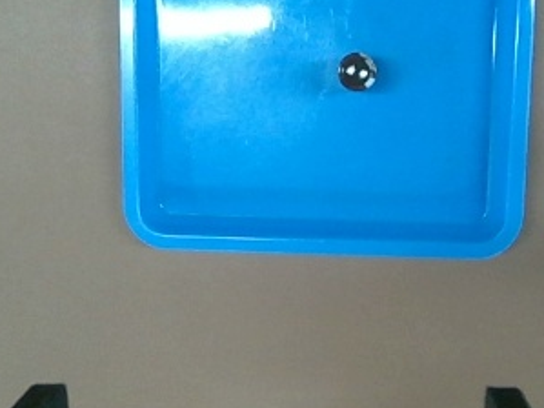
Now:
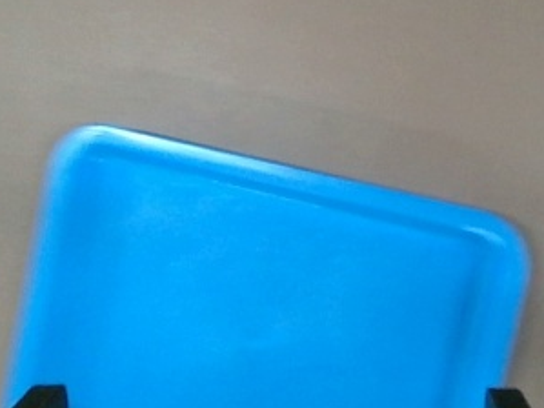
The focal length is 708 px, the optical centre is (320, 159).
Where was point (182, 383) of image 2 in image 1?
[270, 139]
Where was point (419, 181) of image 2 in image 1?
out of view
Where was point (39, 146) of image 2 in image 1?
out of view
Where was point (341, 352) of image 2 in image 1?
[397, 80]
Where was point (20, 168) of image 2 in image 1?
out of view
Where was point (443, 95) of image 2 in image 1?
out of view
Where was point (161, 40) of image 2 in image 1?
out of view
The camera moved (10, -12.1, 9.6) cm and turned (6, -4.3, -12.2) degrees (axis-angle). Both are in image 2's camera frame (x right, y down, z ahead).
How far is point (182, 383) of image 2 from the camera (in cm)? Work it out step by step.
In image 1: (270, 139)
Lens distortion: small
Without the rotation = (270, 139) rotated by (-6, 4.3, 12.2) degrees = (320, 208)
Shift in y = 208 - 383 = -175 px
Pixels from centre = 208 - 159 = 49 px
Depth = (focal length × move down - pixels from centre × move ahead) / shift = (708 × (-12.1) - 49 × 9.6) / (-175) = (-8566.8 - 470.4) / (-175) = -9037.2 / (-175) = 51.6 cm
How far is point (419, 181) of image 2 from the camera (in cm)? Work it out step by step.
In image 1: out of view, so can't triangulate
Estimated depth ≈ 48.6 cm
